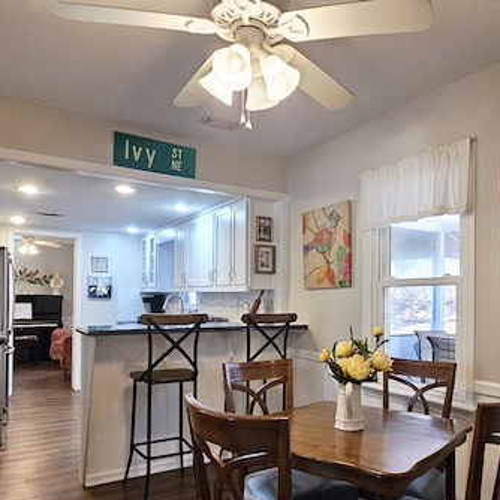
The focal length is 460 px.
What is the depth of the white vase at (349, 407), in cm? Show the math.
Edges: (353, 382), (348, 432)
Actual size ≈ 19.2 cm
Size in pixels = √((353 − 348)² + (432 − 382)²) = 50 px
Distance = focal length × actual size ÷ size in pixels = 460 × 19.2 ÷ 50 = 176.6 cm
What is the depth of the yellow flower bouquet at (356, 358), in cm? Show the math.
Edges: (319, 358), (392, 358)
Actual size ≈ 28.1 cm
Size in pixels = 392 − 319 = 73 px
Distance = focal length × actual size ÷ size in pixels = 460 × 28.1 ÷ 73 = 177.1 cm
